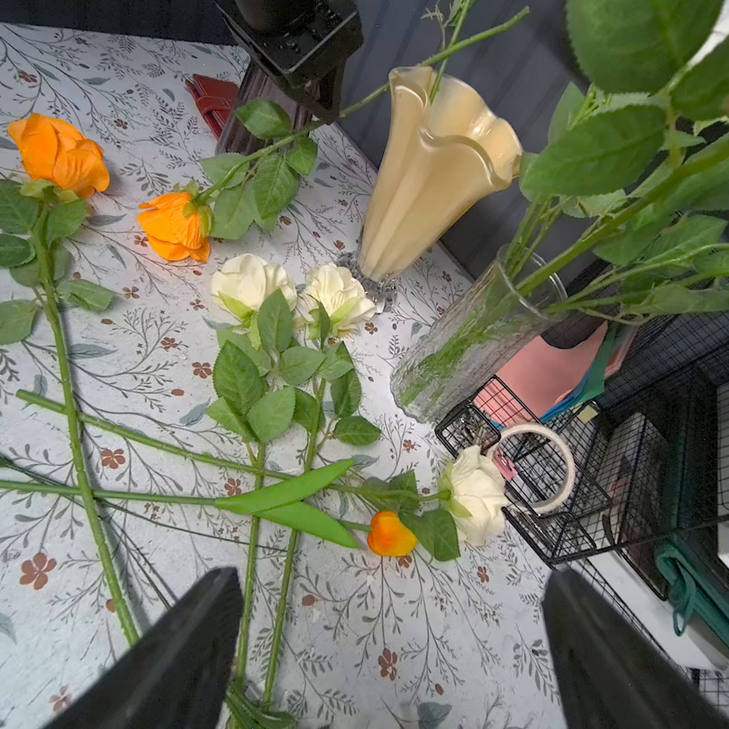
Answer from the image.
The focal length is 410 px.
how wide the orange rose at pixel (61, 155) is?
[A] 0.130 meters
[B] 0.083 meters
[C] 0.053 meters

[C]

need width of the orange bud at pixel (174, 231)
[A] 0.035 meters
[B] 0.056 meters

[B]

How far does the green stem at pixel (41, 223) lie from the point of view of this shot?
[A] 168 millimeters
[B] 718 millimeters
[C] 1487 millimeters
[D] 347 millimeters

[D]

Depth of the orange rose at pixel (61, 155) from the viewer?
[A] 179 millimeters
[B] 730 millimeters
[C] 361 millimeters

[C]

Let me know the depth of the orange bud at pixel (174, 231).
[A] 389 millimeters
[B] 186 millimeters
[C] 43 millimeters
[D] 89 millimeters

[A]

